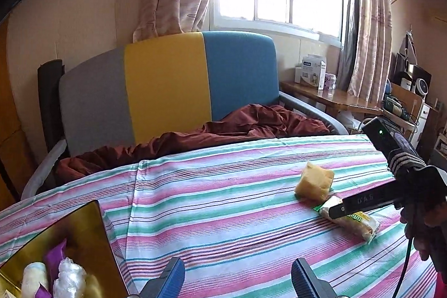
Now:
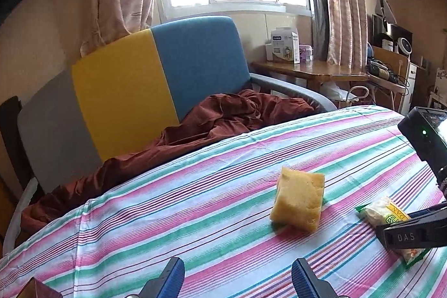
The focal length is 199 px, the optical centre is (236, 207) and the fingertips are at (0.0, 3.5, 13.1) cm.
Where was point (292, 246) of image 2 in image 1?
[308, 209]
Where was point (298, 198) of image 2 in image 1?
[315, 180]
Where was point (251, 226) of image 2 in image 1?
[282, 194]
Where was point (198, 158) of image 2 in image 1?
[242, 148]
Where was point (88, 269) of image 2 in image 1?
[145, 207]
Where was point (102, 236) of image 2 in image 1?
[161, 185]
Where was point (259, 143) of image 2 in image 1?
[288, 147]
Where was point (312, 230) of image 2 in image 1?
[321, 201]
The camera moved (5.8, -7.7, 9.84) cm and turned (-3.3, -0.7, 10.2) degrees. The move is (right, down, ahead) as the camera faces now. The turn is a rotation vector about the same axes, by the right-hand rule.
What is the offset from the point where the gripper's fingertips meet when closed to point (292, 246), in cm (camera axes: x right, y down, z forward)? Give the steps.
In image 1: (308, 209)
Lens distortion: small
With the camera's turn undone = (308, 209) rotated by (3.3, 0.7, -10.2) degrees = (309, 184)
Parallax in y = 184 - 246 = -62 px
Pixels from centre = 184 - 207 = -23 px
Depth = (focal length × move down - pixels from centre × move ahead) / parallax = (199 × (-7.7) - (-23) × 9.84) / (-62) = (-1532.3 - (-226.32)) / (-62) = -1305.98 / (-62) = 21.1 cm
Right of the camera ≈ 6.1 cm
Down from the camera ≈ 4.3 cm
Offset = (right, down, depth) - fingertips = (6.1, 4.3, 21.1) - (0.0, 3.5, 13.1) = (6.1, 0.8, 8.0) cm
Is that point where the fingertips would close? no
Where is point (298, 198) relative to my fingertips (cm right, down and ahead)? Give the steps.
In image 1: (315, 180)
Lens distortion: too large to triangulate
Estimated depth ≈ 20.9 cm
Right of the camera ≈ 6.7 cm
Down from the camera ≈ -1.0 cm
Offset = (right, down, depth) - fingertips = (6.7, -1.0, 20.9) - (0.0, 3.5, 13.1) = (6.7, -4.5, 7.8) cm
Is that point where the fingertips would close? no
